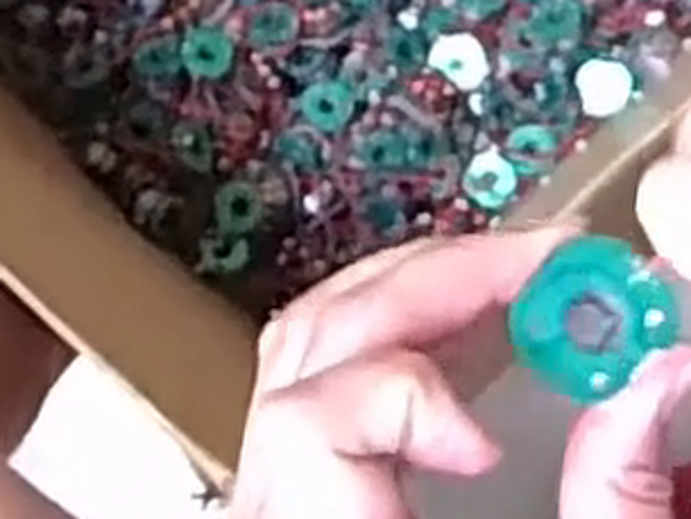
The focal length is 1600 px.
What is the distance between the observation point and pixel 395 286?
31.0 centimetres

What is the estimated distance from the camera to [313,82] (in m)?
1.009

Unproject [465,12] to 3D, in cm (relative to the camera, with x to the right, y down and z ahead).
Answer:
(7.7, -15.9, 102.1)

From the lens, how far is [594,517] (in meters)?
0.313

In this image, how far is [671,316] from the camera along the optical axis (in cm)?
31.7

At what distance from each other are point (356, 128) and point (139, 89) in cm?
14.0

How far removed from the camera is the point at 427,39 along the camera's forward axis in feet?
3.346

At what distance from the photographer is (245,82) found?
1002mm

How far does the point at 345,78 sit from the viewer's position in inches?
39.82

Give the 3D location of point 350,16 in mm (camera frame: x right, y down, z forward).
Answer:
(3, -154, 1008)

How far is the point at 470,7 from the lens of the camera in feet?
3.349

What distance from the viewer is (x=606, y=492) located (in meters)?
0.313

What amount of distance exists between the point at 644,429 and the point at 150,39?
720 mm

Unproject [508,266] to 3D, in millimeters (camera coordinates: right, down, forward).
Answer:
(32, 1, 313)
